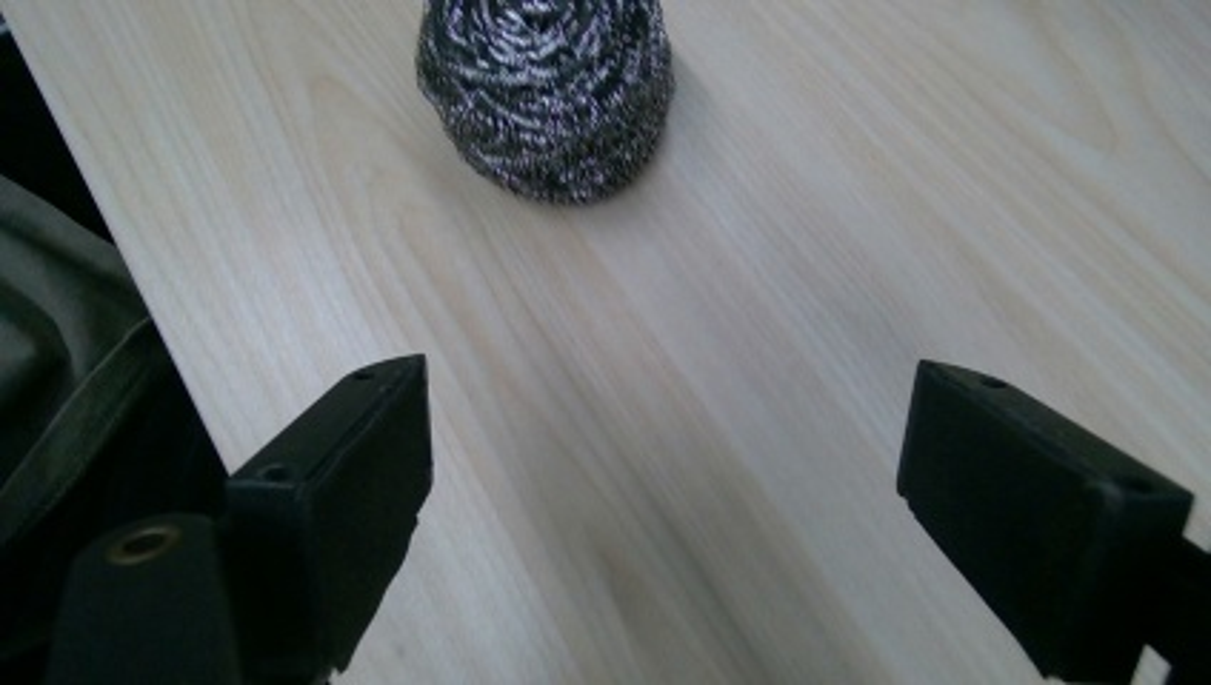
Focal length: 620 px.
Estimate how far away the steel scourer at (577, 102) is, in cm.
14.6
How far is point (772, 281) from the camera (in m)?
0.16
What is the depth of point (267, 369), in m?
0.16
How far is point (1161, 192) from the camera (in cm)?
16.0
